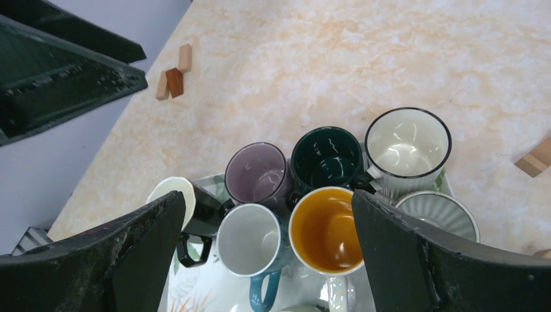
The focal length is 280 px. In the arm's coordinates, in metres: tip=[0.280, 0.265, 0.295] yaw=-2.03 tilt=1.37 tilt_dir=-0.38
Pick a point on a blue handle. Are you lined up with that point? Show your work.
Blue handle: at (256, 296)
Going straight down, the gripper lands at: (330, 251)
Gap right in the picture ≈ -0.086 m
Gap up in the picture ≈ -0.042 m
Picture right, in the arm's axes = (cos(yaw), sin(yaw)) = (cos(-2.03), sin(-2.03)) = (-0.443, -0.896)
Picture up, in the arm's axes = (-sin(yaw), cos(yaw)) = (0.896, -0.443)
Move = gap right * picture right + gap up * picture up = -0.086 * (-0.443, -0.896) + (-0.042) * (0.896, -0.443) = (0.000, 0.096) m
New position = tip + move = (0.280, 0.265) + (0.000, 0.096) = (0.280, 0.361) m
Length of the move = sqrt(0.000^2 + 0.096^2) = 0.096 m
Lined up (within 0.02 m)? 0.096 >= 0.02, so no
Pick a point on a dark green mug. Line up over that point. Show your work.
Dark green mug: at (327, 158)
Going straight down, the gripper lands at: (330, 251)
Gap right in the picture ≈ -0.002 m
Gap up in the picture ≈ 0.145 m
Picture right, in the arm's axes = (cos(yaw), sin(yaw)) = (cos(-2.03), sin(-2.03)) = (-0.443, -0.896)
Picture up, in the arm's axes = (-sin(yaw), cos(yaw)) = (0.896, -0.443)
Move = gap right * picture right + gap up * picture up = -0.002 * (-0.443, -0.896) + 0.145 * (0.896, -0.443) = (0.131, -0.062) m
New position = tip + move = (0.280, 0.265) + (0.131, -0.062) = (0.411, 0.203) m
Length of the move = sqrt(0.131^2 + (-0.062)^2) = 0.145 m
Lined up to begin with (within 0.02 m)? 0.145 >= 0.02, so no
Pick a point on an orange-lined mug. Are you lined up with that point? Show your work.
Orange-lined mug: at (327, 229)
Going straight down, the gripper lands at: (330, 251)
Gap right in the picture ≈ -0.002 m
Gap up in the picture ≈ 0.026 m
Picture right, in the arm's axes = (cos(yaw), sin(yaw)) = (cos(-2.03), sin(-2.03)) = (-0.443, -0.896)
Picture up, in the arm's axes = (-sin(yaw), cos(yaw)) = (0.896, -0.443)
Move = gap right * picture right + gap up * picture up = -0.002 * (-0.443, -0.896) + 0.026 * (0.896, -0.443) = (0.024, -0.010) m
New position = tip + move = (0.280, 0.265) + (0.024, -0.010) = (0.304, 0.255) m
Length of the move = sqrt(0.024^2 + (-0.010)^2) = 0.026 m
Lined up (within 0.02 m)? 0.026 >= 0.02, so no
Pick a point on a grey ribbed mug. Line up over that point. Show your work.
Grey ribbed mug: at (436, 218)
Going straight down, the gripper lands at: (330, 251)
Gap right in the picture ≈ 0.120 m
Gap up in the picture ≈ 0.038 m
Picture right, in the arm's axes = (cos(yaw), sin(yaw)) = (cos(-2.03), sin(-2.03)) = (-0.443, -0.896)
Picture up, in the arm's axes = (-sin(yaw), cos(yaw)) = (0.896, -0.443)
Move = gap right * picture right + gap up * picture up = 0.120 * (-0.443, -0.896) + 0.038 * (0.896, -0.443) = (-0.019, -0.124) m
New position = tip + move = (0.280, 0.265) + (-0.019, -0.124) = (0.261, 0.141) m
Length of the move = sqrt((-0.019)^2 + (-0.124)^2) = 0.125 m
Lined up to begin with (within 0.02 m)? 0.125 >= 0.02, so no
